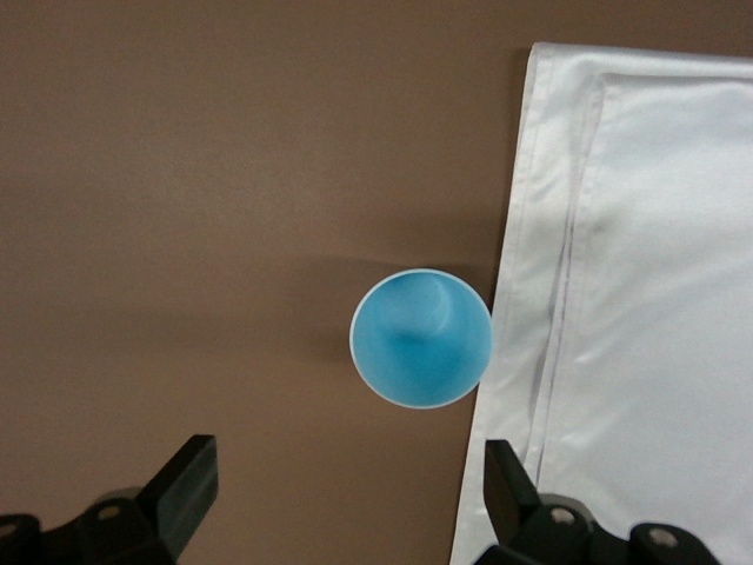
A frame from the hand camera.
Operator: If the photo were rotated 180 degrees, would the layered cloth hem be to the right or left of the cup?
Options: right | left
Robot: left
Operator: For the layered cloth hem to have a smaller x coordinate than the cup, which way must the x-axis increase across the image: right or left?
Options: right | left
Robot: left
